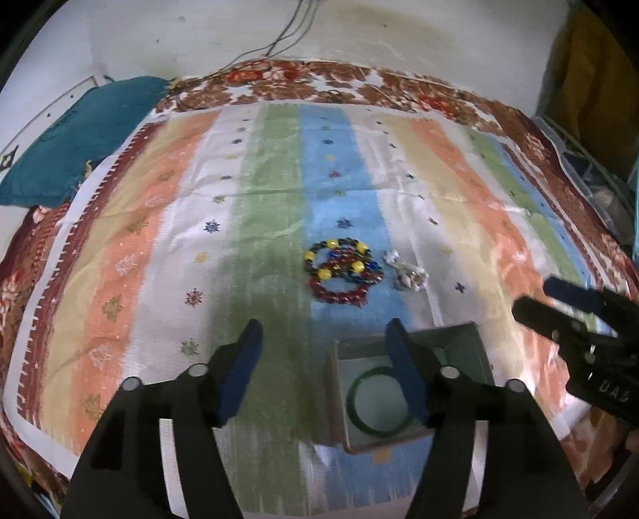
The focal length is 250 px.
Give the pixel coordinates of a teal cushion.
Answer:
(76, 135)

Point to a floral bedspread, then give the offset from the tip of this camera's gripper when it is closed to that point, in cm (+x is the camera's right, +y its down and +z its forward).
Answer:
[319,80], offset (-1.4, -66.6, 54.5)

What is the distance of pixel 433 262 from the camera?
31.3 cm

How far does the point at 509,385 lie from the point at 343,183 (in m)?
0.38

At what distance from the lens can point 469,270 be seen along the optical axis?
311mm

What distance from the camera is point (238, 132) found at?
46.6cm

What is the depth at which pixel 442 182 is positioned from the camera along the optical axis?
1.386 feet

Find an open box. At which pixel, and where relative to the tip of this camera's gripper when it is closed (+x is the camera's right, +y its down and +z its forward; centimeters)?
(472, 350), offset (14.4, 4.9, 6.5)

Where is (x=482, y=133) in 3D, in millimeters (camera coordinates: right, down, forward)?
(559, -458, 641)

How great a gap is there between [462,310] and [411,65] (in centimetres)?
96.4

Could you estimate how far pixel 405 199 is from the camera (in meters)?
0.38

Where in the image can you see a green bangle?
[361,398]

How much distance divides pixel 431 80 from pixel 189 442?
1164mm

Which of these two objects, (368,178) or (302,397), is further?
(368,178)

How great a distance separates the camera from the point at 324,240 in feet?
1.06

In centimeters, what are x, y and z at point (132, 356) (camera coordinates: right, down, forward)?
(-21.4, 10.4, 19.8)

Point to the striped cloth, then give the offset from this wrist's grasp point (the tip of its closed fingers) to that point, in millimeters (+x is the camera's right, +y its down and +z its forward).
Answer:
(168, 239), offset (-218, -68, 164)

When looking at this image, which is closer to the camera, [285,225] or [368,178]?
[285,225]

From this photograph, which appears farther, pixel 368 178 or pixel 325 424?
pixel 368 178

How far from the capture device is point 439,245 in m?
0.33

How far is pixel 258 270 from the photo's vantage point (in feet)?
0.93

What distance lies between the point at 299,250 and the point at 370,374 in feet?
0.56
